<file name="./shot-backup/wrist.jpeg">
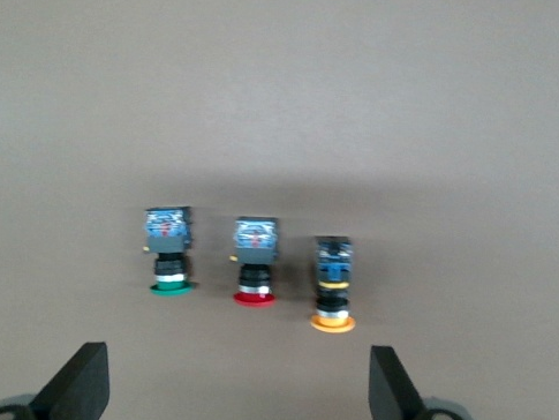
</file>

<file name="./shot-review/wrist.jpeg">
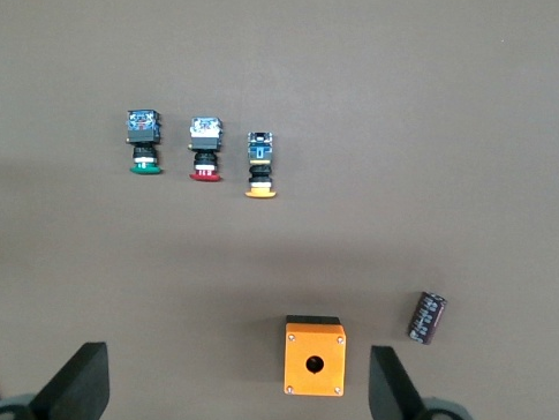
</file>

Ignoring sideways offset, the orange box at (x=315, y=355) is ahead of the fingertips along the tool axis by 14 in.
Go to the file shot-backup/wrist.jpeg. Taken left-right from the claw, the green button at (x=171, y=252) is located 3 in to the left.
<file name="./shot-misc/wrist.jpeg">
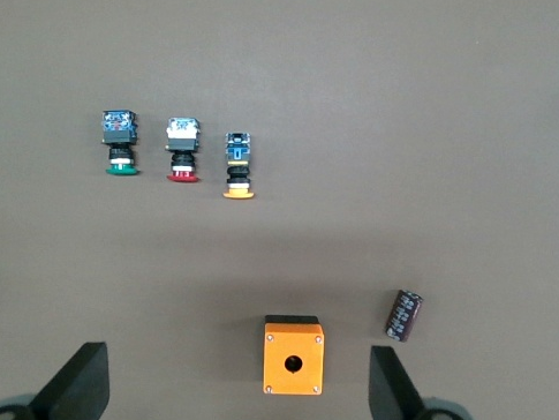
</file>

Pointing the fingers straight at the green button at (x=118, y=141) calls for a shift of 7 in to the left and 3 in up.
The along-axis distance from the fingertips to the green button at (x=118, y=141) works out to 16 in.
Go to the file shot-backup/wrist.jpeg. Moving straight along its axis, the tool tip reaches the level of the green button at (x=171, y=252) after 9 in.
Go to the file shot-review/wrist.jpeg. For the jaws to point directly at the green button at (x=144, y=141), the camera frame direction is up.
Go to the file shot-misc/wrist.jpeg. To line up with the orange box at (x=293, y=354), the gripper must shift right.
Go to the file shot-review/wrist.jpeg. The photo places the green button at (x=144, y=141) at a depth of 22 in.
